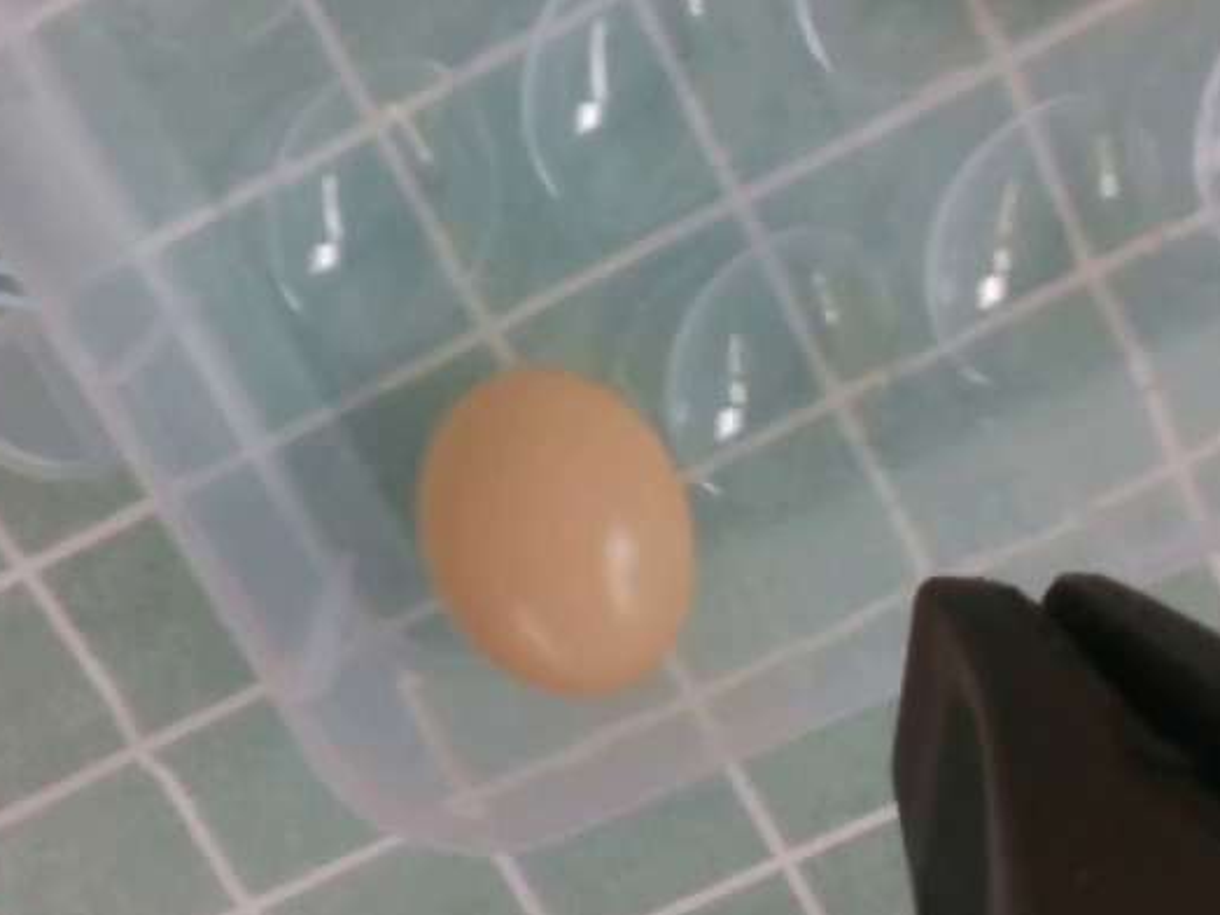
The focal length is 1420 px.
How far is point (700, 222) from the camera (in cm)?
23.7
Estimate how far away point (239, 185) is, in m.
0.235
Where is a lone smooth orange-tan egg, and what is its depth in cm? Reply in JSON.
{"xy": [558, 528], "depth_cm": 20.6}
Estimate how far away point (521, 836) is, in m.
0.215
